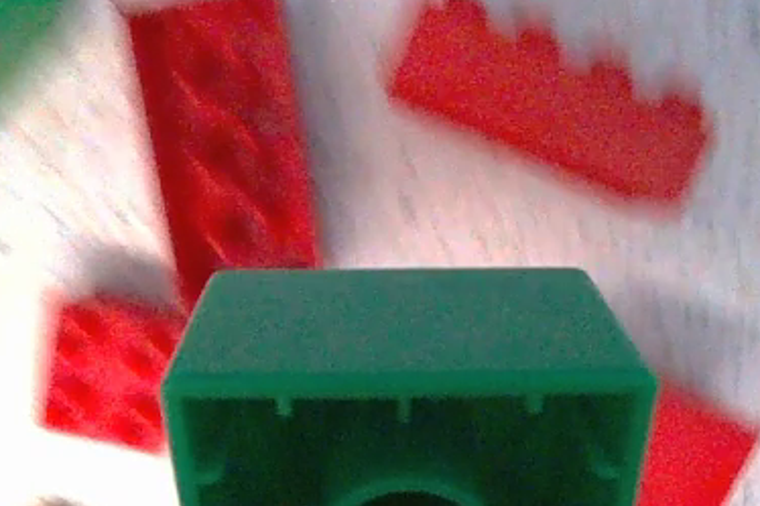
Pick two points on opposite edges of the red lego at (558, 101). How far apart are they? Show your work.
Physical size ≈ 6.1 cm
Endpoints: (410, 35), (697, 163)
Apparent size = √((697 − 410)² + (163 − 35)²) = 314 px
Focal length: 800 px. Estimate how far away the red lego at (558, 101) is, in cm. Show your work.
Distance from the camera = focal length × physical size / apparent size = 800 × 6.1 / 314 = 15.5 cm
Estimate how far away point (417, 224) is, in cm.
18.8
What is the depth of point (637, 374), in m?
0.05
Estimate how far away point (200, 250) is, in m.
0.17
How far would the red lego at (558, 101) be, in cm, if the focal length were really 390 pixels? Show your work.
Distance from the camera = focal length × physical size / apparent size = 390 × 6.1 / 314 = 7.6 cm
